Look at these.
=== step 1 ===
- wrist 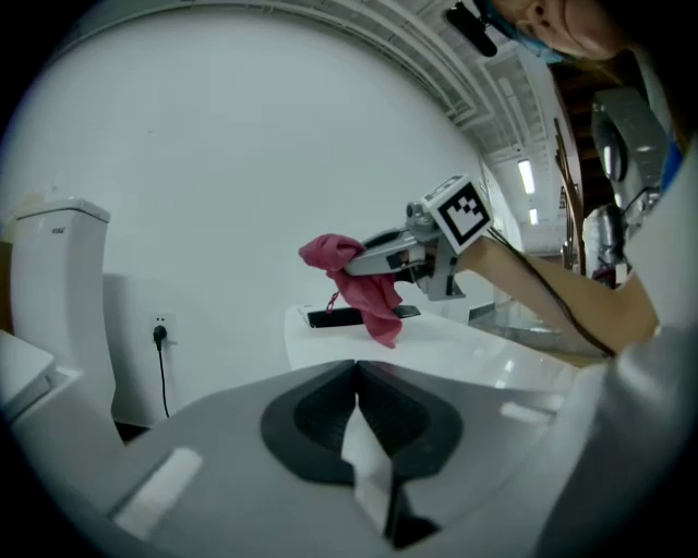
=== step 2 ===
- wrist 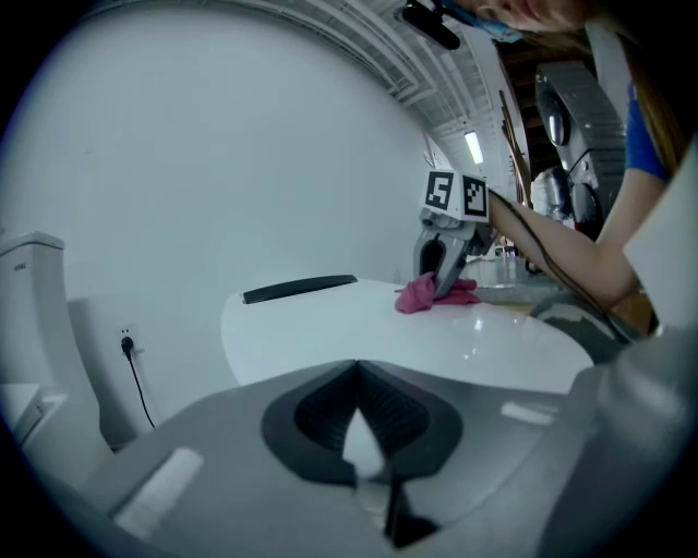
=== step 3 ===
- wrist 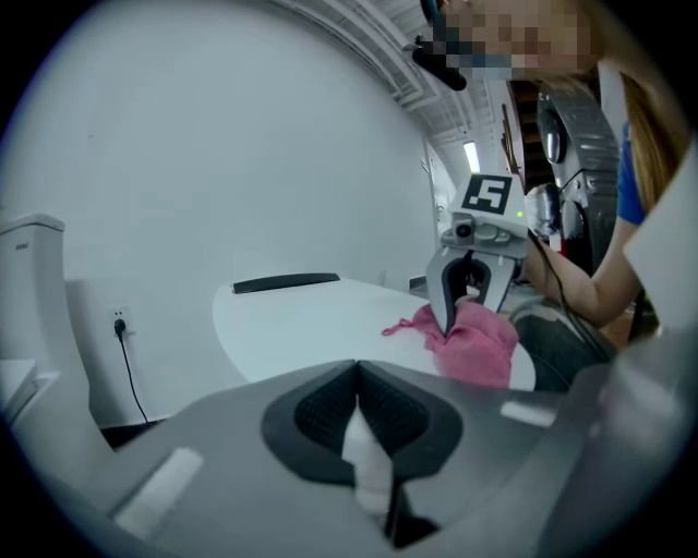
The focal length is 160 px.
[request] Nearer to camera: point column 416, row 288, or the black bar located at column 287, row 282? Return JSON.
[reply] {"answer": "black bar located at column 287, row 282"}
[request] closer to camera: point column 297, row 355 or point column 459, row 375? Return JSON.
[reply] {"answer": "point column 459, row 375"}
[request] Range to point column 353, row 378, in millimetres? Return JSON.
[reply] {"answer_mm": 99}
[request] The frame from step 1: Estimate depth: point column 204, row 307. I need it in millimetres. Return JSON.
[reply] {"answer_mm": 361}
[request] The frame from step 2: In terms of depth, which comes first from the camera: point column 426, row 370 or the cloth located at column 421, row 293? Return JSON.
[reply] {"answer": "point column 426, row 370"}
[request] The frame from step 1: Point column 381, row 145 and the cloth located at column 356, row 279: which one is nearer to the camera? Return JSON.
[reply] {"answer": "cloth located at column 356, row 279"}
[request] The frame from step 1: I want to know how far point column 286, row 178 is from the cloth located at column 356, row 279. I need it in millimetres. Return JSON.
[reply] {"answer_mm": 480}
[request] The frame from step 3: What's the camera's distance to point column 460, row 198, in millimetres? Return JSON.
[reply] {"answer_mm": 160}
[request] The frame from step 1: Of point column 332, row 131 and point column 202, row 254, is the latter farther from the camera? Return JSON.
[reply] {"answer": false}
